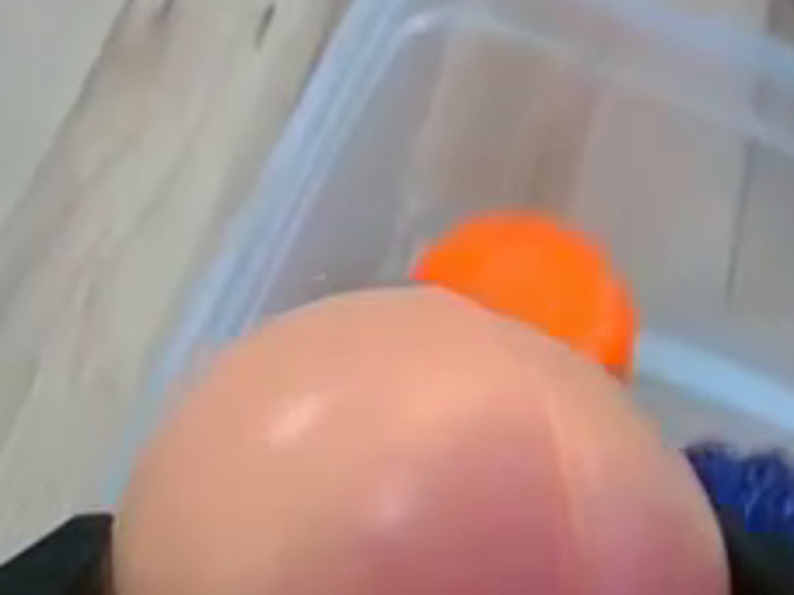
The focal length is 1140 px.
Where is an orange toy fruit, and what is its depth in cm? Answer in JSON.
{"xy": [515, 260], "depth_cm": 23.9}
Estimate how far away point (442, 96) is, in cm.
31.0
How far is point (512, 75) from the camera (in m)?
0.317
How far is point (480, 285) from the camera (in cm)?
23.8
